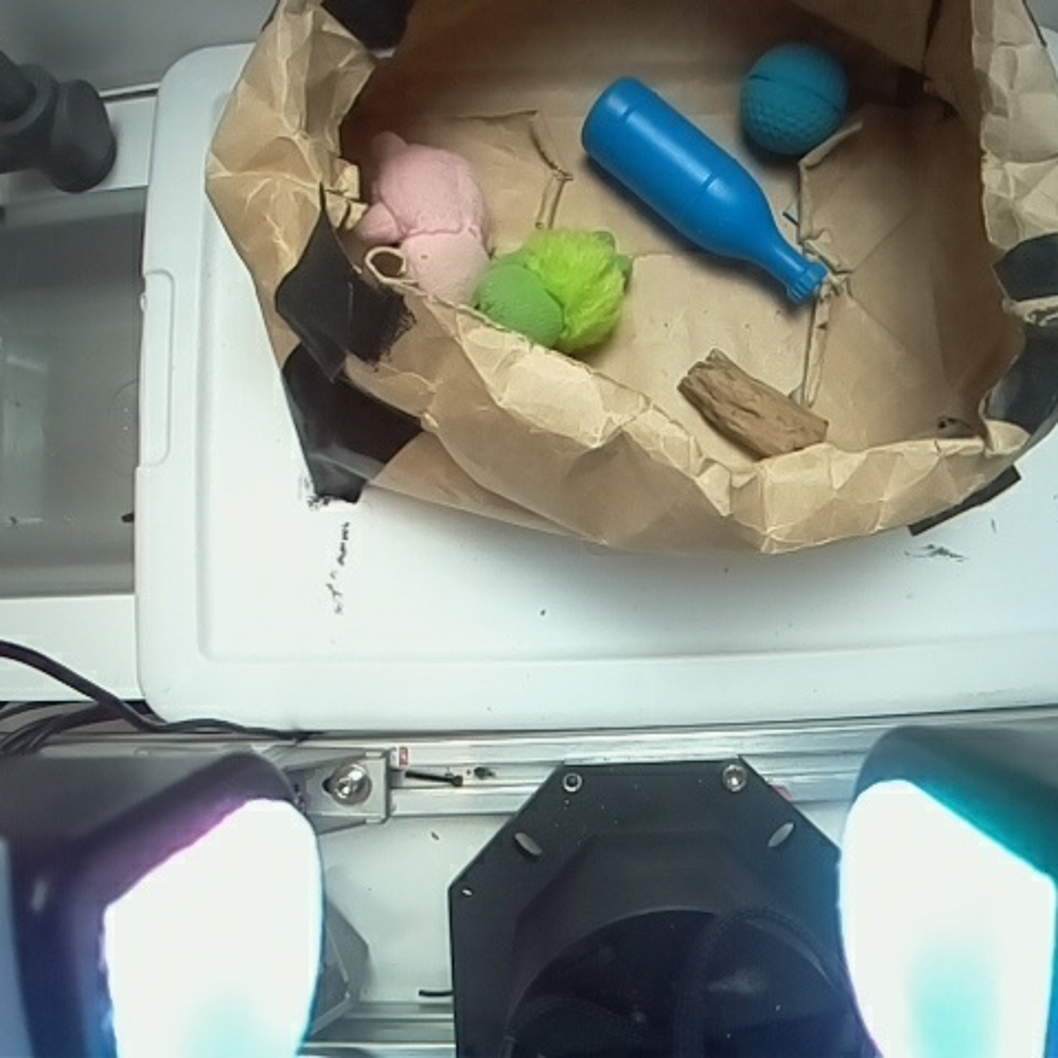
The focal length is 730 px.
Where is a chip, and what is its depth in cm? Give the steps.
Location: (752, 408)
Endpoints: (732, 442), (768, 386)
Size in pixels = sqrt((768 - 732)^2 + (442 - 386)^2) = 67 px
Actual size: about 2.5 cm
Distance from the camera = focal length * actual size / size in pixels = 730 * 2.5 / 67 = 27.2 cm
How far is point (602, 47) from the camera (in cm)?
29.2
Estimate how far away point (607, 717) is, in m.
0.29
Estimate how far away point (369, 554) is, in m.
0.29
